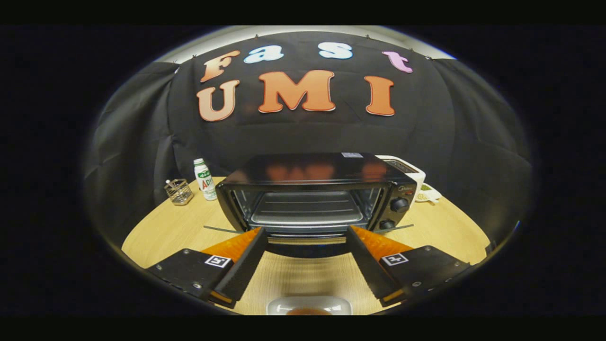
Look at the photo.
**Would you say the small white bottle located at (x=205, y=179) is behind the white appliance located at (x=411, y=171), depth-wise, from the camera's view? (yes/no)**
yes

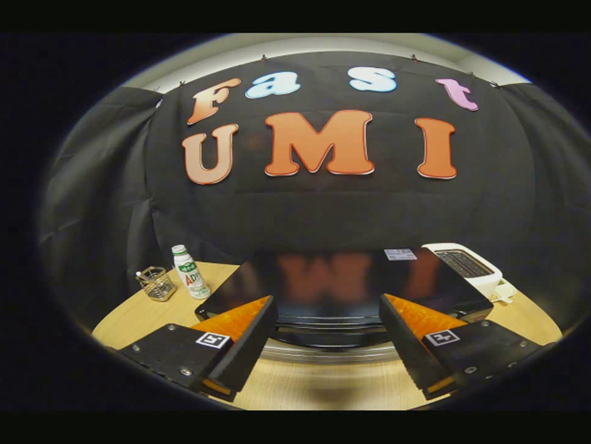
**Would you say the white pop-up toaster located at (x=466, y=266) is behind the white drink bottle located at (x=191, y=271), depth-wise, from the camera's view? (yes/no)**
no

